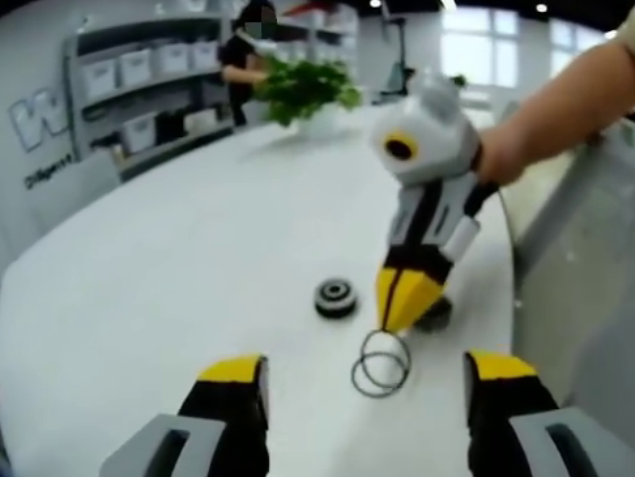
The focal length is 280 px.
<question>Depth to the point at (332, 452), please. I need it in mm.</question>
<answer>152</answer>
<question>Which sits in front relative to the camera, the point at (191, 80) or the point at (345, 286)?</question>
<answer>point at (345, 286)</answer>
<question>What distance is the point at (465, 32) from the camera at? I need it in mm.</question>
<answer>3282</answer>
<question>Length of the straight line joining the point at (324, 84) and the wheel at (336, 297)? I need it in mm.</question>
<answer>724</answer>
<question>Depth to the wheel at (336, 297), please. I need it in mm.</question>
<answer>256</answer>
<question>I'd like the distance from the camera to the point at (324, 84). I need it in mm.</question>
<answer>757</answer>
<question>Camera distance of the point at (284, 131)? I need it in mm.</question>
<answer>1156</answer>
